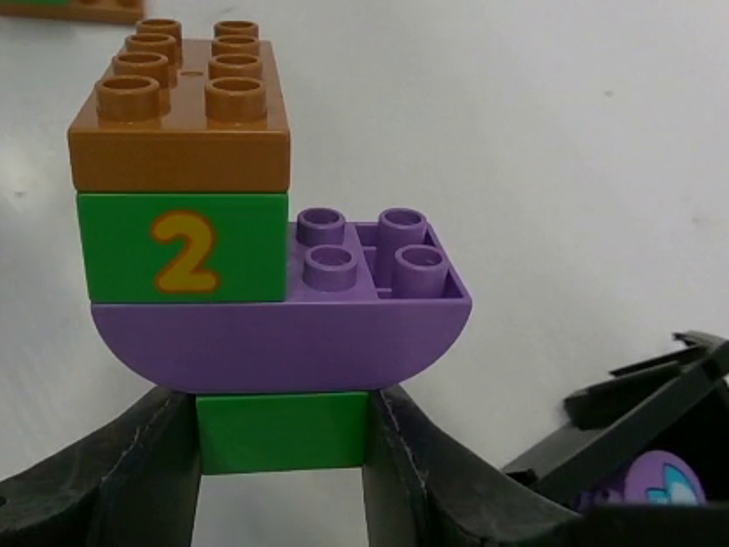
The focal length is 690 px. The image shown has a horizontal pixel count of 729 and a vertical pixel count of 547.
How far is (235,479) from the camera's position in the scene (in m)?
0.251

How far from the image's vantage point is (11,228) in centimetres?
25.1

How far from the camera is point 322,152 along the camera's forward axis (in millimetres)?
306

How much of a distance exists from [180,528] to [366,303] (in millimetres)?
50

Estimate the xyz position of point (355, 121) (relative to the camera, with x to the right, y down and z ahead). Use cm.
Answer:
(-0.5, -7.0, 31.7)

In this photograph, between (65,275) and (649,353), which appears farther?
(649,353)

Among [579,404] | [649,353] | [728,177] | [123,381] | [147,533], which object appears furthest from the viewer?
[728,177]

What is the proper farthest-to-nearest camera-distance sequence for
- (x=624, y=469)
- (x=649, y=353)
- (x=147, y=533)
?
1. (x=649, y=353)
2. (x=624, y=469)
3. (x=147, y=533)

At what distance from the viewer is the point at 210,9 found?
31.0 centimetres

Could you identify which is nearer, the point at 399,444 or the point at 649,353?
the point at 399,444

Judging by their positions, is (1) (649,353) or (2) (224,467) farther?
(1) (649,353)

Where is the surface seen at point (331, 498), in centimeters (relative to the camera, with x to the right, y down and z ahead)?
(-1.3, 8.7, 26.1)

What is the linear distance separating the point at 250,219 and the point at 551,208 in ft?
0.864

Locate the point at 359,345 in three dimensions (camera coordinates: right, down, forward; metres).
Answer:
(-0.001, 0.012, 0.114)

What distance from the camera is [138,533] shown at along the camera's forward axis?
0.280 feet

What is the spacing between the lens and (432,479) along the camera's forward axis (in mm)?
85

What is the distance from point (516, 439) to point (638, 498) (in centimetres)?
5.1

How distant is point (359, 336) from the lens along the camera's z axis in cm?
11.3

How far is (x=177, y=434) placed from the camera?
0.357ft

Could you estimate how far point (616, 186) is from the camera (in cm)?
35.7

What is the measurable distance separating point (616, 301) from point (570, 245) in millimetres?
34

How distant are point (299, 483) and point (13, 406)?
0.109m

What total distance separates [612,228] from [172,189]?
0.294m
